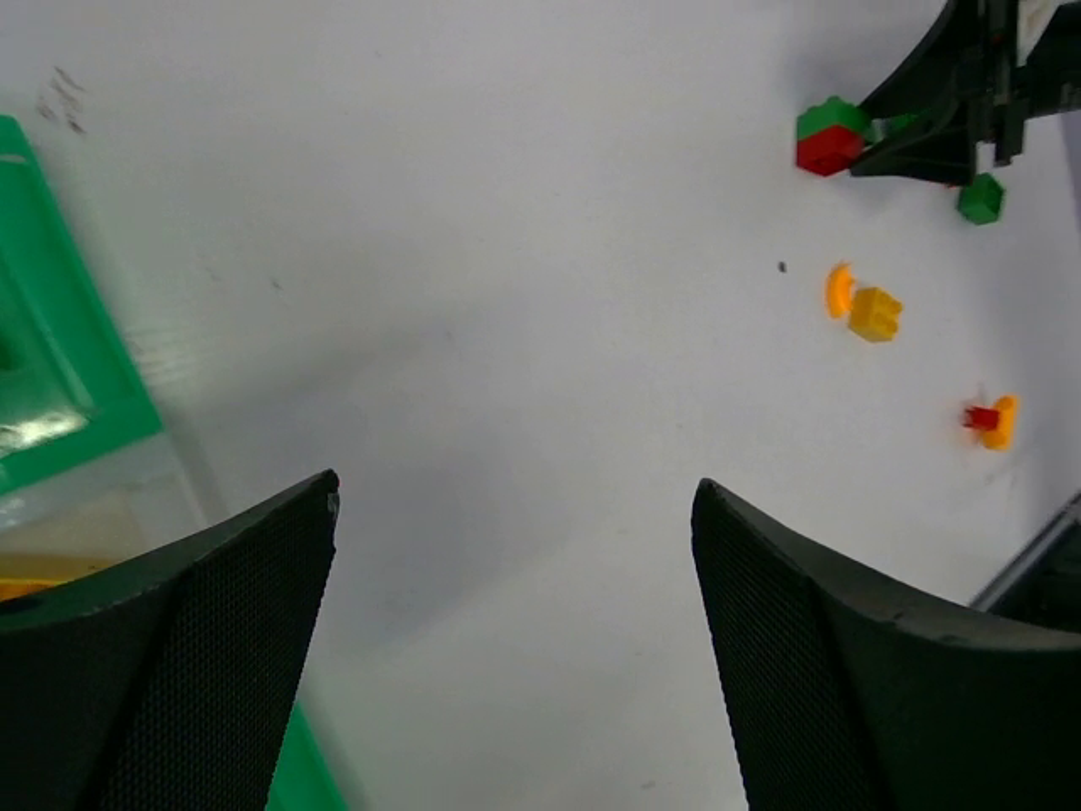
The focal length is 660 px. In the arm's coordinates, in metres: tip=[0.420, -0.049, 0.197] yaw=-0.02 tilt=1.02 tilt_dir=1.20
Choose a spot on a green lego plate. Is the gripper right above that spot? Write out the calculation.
Green lego plate: at (76, 404)
Spot straight below the gripper: (338, 461)
Gap right in the image ≈ -0.099 m
Gap up in the image ≈ 0.022 m
Image right, in the arm's axes = (cos(yaw), sin(yaw)) = (cos(-0.02), sin(-0.02)) = (1.000, -0.020)
Image up, in the arm's axes = (-sin(yaw), cos(yaw)) = (0.020, 1.000)
Move = gap right * image right + gap up * image up = -0.099 * (1.000, -0.020) + 0.022 * (0.020, 1.000) = (-0.099, 0.024) m
Target = tip + move = (0.420, -0.049) + (-0.099, 0.024) = (0.321, -0.025) m
Length of the move = sqrt((-0.099)^2 + 0.024^2) = 0.102 m
Lined up (within 0.02 m)? 0.102 >= 0.02, so no
